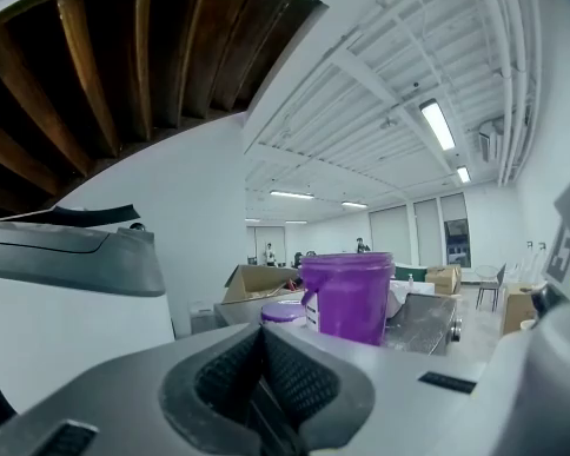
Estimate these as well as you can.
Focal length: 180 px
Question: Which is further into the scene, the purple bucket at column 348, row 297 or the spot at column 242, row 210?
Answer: The spot at column 242, row 210

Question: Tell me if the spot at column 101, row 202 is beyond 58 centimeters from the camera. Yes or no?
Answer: Yes

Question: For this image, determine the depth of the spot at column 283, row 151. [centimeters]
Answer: 277.1 centimeters

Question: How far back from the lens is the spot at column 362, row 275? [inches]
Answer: 9.3 inches

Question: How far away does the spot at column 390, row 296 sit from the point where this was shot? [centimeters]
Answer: 38.6 centimeters

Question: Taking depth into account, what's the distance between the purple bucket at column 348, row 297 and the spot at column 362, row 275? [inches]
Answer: 1.5 inches

